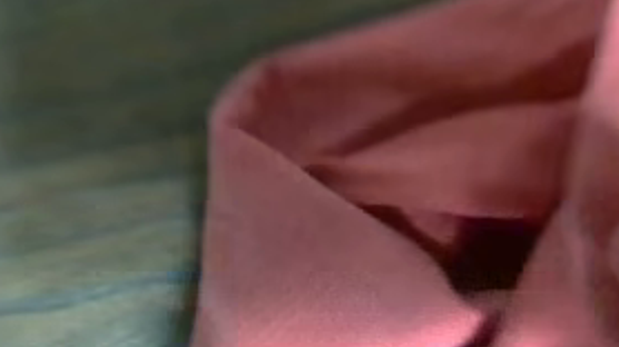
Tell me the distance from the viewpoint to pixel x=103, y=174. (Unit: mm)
176 millimetres

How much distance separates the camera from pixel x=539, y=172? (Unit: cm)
17.4 centimetres

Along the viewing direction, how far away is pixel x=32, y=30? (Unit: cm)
17.6 centimetres

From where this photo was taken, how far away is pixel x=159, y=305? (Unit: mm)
176 millimetres

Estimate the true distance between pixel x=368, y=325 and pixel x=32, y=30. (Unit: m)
0.107 metres

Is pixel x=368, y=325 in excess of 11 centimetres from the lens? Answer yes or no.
yes

